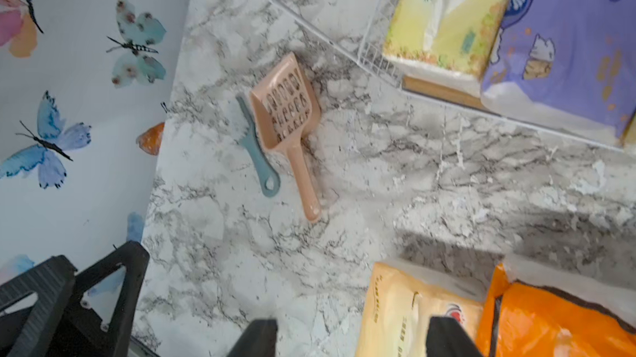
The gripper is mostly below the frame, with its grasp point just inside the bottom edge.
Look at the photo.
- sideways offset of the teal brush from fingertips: Left by 12 centimetres
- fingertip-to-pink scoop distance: 39 centimetres
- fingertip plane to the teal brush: 37 centimetres
